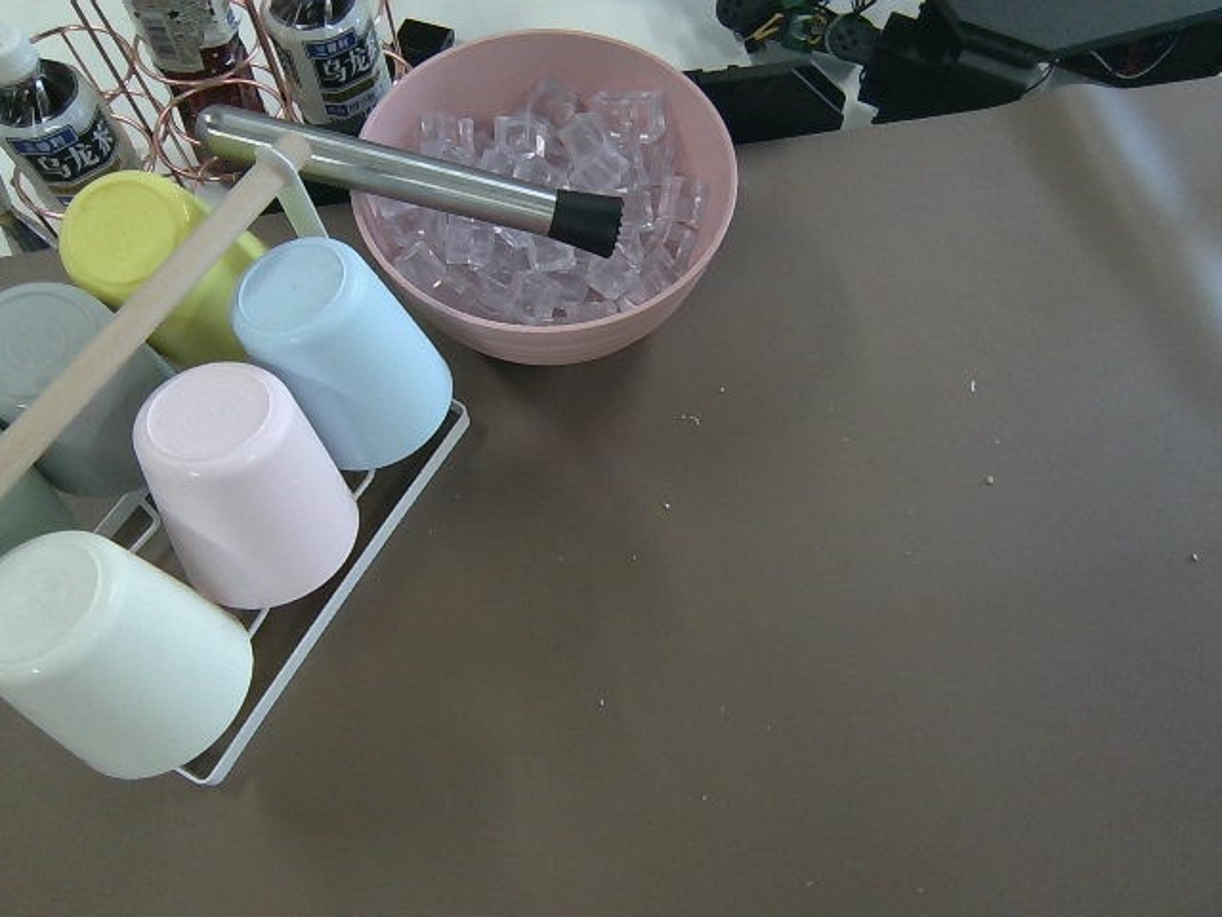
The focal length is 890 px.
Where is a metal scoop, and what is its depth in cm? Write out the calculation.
Location: (579, 218)
Edges: (196, 123), (619, 228)
Apparent span = √((619 - 196)² + (228 - 123)²) = 436 px
Physical span ≈ 20.5 cm
Distance = focal length × physical span / apparent span = 890 × 20.5 / 436 = 41.8 cm
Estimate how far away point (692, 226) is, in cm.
47.8
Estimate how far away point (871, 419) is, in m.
0.510
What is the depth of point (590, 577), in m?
0.468
